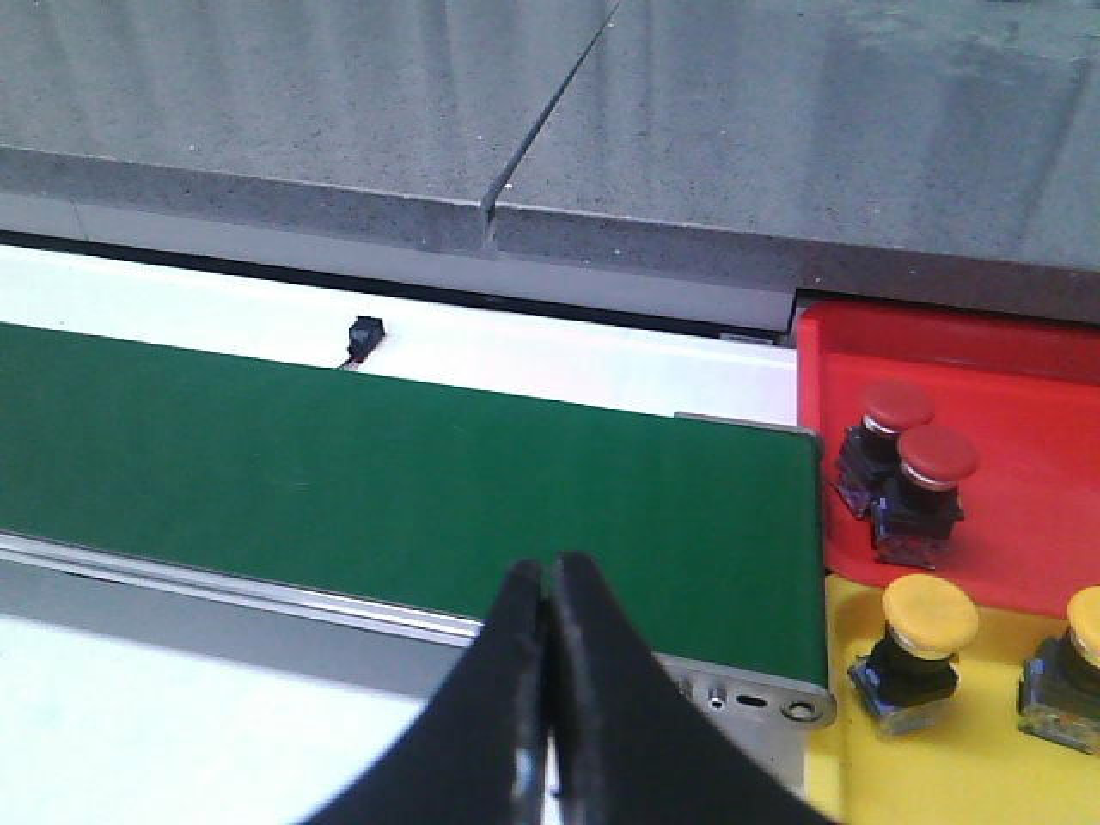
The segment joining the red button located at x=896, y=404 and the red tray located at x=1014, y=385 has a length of 7.2 in.
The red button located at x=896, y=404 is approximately 1.4 in in width.
